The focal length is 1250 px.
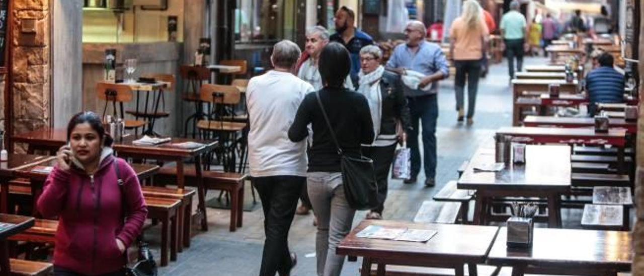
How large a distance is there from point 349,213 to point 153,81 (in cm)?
682

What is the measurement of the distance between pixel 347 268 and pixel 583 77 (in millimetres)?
11967

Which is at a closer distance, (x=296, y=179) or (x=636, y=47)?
(x=296, y=179)

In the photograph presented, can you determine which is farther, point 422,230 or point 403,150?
point 403,150

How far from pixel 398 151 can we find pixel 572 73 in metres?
7.91

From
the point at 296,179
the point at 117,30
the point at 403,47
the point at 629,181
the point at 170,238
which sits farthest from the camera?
the point at 117,30

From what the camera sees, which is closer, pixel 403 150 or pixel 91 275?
pixel 91 275

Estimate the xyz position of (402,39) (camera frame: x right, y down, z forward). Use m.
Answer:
(1.57, -1.93, 24.48)

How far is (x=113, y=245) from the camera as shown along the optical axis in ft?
21.2

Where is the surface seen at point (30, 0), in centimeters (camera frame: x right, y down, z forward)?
(-285, -135, 1227)

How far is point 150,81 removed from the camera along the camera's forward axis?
47.9 feet

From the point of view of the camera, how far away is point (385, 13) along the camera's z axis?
24.2 meters

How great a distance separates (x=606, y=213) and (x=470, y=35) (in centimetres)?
1140

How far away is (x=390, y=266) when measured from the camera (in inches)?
302

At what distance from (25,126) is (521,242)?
707 centimetres

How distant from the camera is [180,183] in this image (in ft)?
35.2

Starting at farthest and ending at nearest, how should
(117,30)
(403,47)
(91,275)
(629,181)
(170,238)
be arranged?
(117,30), (403,47), (629,181), (170,238), (91,275)

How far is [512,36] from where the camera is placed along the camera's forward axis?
29.0 m

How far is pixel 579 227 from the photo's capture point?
11.9 metres

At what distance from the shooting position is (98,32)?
1777 centimetres

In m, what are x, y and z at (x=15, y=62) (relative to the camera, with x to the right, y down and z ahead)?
(-3.01, -0.74, 12.34)

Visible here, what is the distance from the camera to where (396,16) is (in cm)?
2366

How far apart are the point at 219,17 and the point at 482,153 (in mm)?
7814
